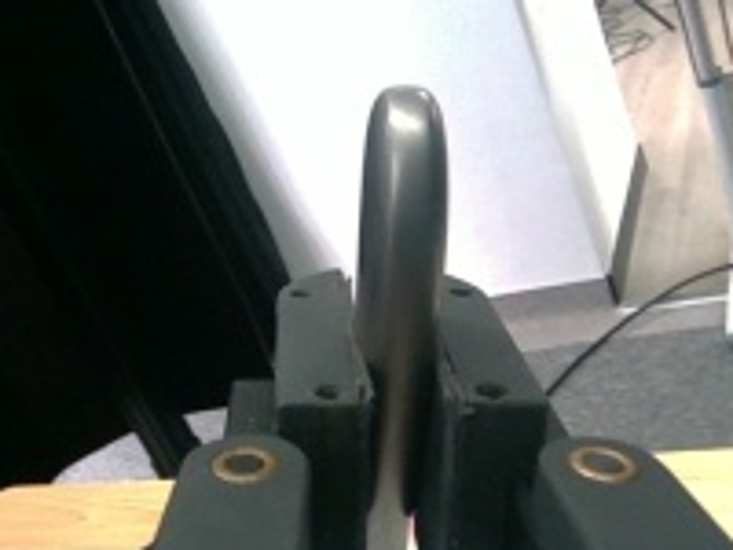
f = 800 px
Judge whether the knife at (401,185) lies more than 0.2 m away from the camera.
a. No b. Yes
a
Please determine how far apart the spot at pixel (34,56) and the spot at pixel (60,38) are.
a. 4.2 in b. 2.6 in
b
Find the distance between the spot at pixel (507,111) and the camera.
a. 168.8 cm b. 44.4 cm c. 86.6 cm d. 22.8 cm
a
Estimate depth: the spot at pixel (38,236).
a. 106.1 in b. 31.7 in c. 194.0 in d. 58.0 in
d
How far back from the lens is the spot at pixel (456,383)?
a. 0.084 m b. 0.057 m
a
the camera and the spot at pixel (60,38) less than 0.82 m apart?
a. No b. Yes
a
